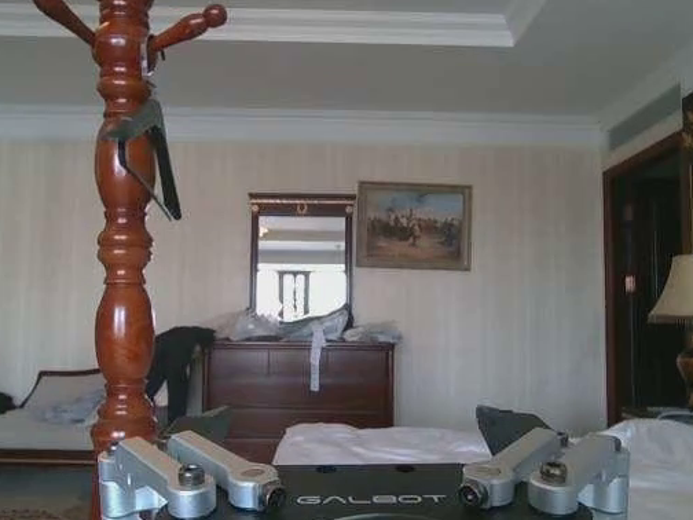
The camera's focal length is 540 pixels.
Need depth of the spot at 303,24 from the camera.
Around 2.96 m
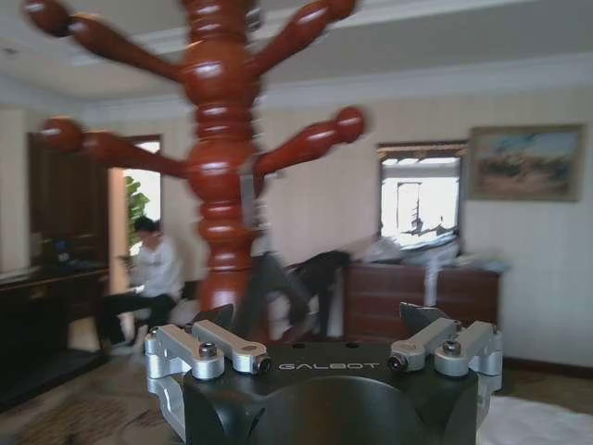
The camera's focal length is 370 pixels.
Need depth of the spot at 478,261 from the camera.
Around 2.68 m
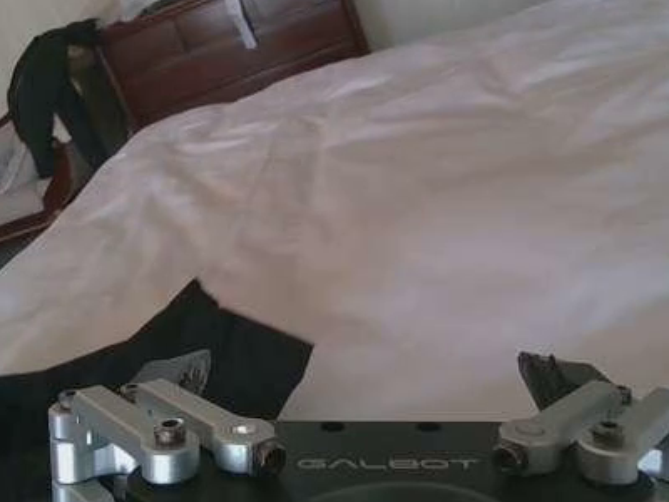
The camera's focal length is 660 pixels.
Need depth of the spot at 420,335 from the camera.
Around 0.46 m
